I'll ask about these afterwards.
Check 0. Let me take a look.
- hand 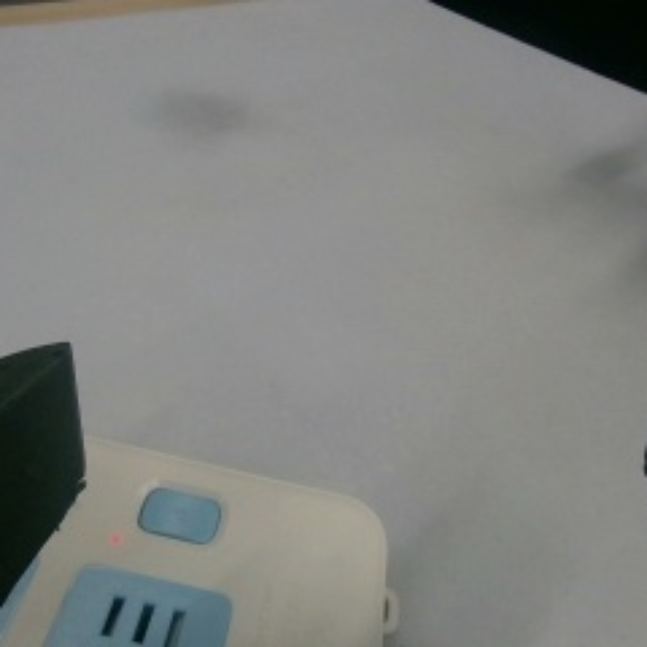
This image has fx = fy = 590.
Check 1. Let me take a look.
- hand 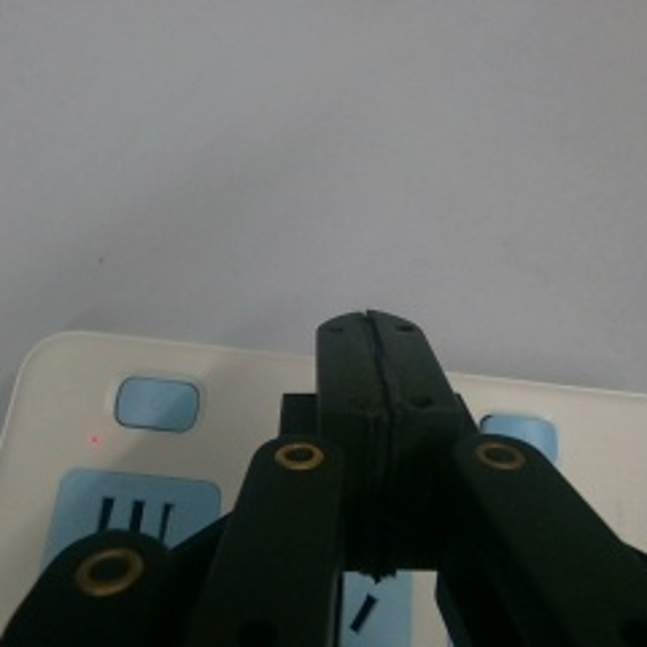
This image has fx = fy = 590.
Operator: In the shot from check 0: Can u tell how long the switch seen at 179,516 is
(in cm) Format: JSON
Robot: {"value_cm": 1.9}
